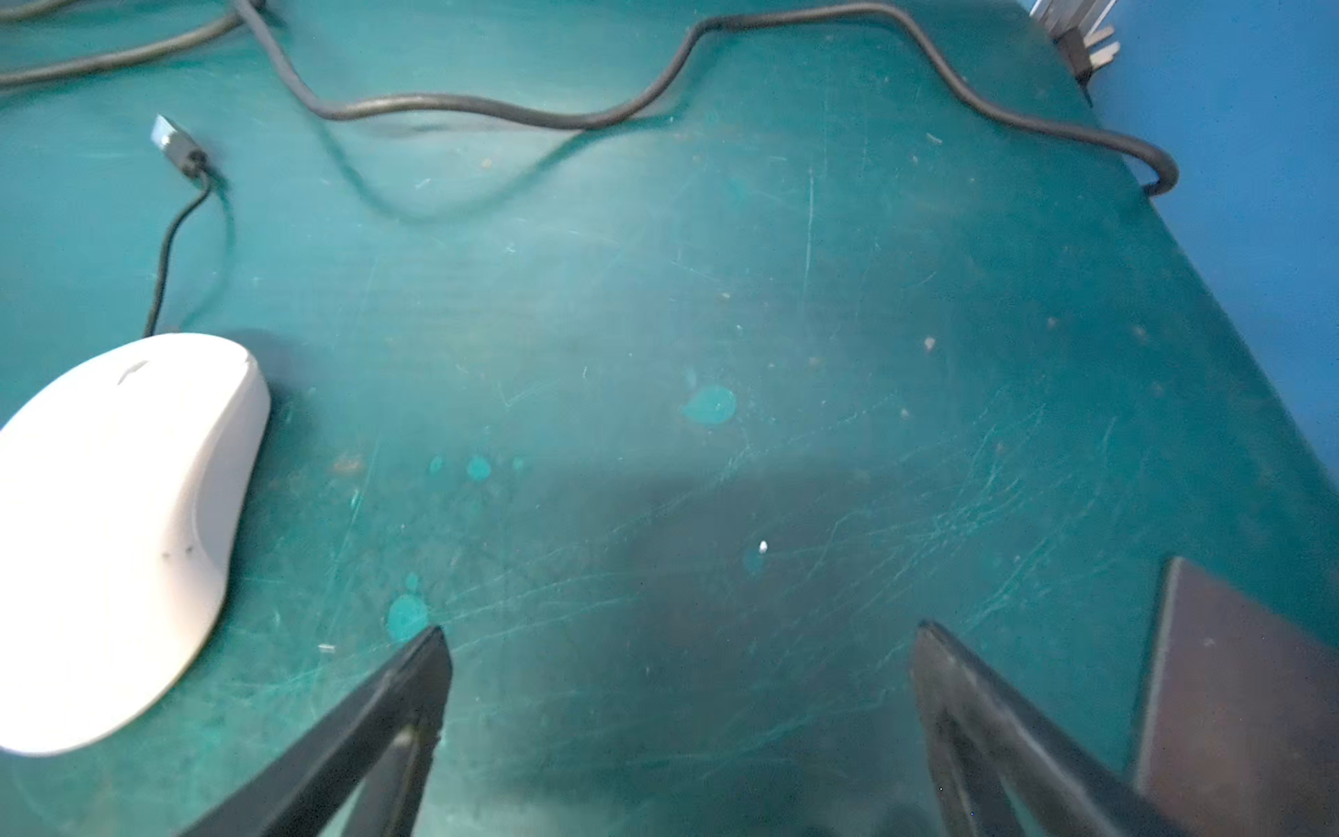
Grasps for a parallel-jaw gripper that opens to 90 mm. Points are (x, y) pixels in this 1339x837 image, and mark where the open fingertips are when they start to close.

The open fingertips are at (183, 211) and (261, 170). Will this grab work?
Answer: No

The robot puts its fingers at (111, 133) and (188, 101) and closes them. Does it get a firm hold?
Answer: No

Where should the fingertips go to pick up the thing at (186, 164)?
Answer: [[145, 169], [222, 133]]

